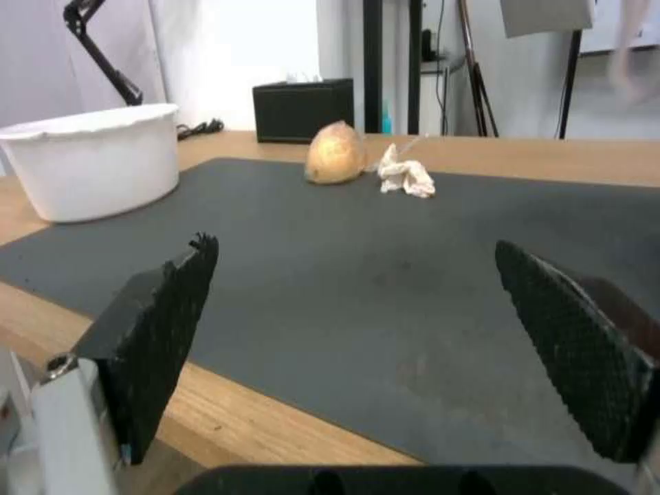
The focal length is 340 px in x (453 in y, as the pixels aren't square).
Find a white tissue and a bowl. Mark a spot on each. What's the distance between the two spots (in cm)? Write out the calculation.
White tissue: pixel (405, 177), depth ≈ 45.6 cm
Bowl: pixel (93, 158), depth ≈ 41.6 cm
Gap across the image ≈ 39.7 cm
Depth gap = 45.6 − 41.6 = 4.0 cm
Distance = √(gap across the image² + depth gap²) = √(39.7² + 4.0²) = 39.9 cm
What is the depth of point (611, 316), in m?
0.078
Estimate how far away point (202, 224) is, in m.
0.419
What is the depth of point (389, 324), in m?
0.247
